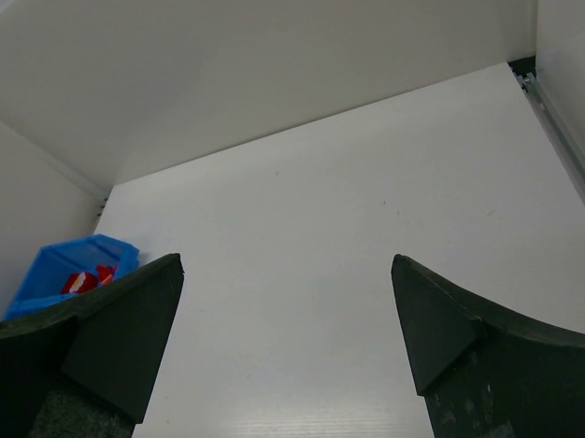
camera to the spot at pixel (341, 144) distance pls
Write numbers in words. eighty-one centimetres
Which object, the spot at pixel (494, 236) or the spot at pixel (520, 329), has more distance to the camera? the spot at pixel (494, 236)
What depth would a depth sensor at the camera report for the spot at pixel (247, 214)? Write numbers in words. eighty-one centimetres
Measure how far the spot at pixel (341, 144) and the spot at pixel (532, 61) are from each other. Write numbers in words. forty-two centimetres
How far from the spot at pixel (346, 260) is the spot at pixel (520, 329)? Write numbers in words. fifty-seven centimetres
